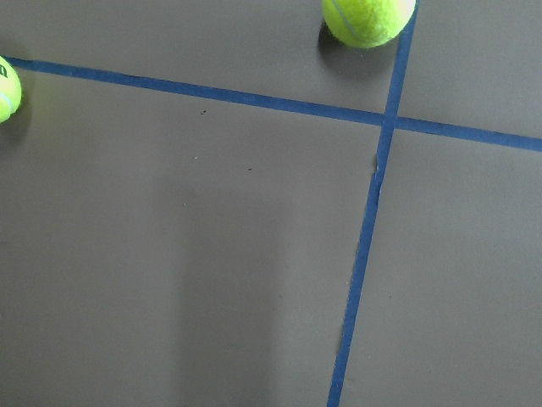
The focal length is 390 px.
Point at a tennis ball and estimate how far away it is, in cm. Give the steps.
Location: (360, 23)
Edge pixels: (327, 24), (406, 24)
Size in pixels = 406 - 327 = 79 px
True size ~ 5.7 cm
Distance from the camera = focal length * true size / size in pixels = 390 * 5.7 / 79 = 28.1 cm
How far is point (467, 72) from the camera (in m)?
0.321
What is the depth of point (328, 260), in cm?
34.2
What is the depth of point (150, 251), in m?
0.360
